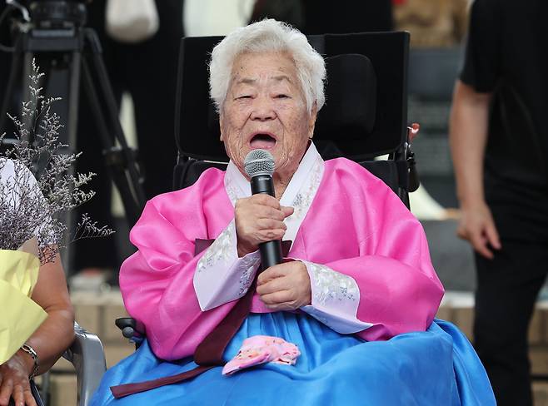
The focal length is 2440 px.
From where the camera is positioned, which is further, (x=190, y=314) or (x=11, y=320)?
(x=190, y=314)

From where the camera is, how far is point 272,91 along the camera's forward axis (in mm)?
4977

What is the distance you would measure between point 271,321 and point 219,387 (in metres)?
0.45

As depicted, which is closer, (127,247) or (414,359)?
(414,359)

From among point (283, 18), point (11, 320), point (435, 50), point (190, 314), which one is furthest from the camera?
point (435, 50)

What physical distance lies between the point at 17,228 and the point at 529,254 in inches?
116

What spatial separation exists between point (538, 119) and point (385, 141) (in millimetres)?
1229

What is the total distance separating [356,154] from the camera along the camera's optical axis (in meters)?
5.66

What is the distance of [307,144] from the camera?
525cm

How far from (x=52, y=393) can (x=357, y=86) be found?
7.73 ft

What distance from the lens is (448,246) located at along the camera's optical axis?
9.53 m

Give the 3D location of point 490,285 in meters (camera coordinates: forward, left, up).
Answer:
(6.77, -0.60, -0.23)

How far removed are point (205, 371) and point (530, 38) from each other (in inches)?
93.8

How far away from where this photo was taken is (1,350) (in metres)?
3.90

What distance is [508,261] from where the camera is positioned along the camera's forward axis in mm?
6758

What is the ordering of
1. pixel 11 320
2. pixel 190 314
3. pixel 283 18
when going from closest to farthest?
pixel 11 320 < pixel 190 314 < pixel 283 18

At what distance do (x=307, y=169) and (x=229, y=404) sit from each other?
1.00 meters

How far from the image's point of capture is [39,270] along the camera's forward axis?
15.6 feet

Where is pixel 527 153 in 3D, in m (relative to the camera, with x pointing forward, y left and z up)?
(6.83, -0.71, 0.14)

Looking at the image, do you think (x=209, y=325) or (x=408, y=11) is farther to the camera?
(x=408, y=11)

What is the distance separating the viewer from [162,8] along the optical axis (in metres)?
8.20

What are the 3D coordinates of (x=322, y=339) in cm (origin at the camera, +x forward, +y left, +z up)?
(473, -9, -27)

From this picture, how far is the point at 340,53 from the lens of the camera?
5695 millimetres
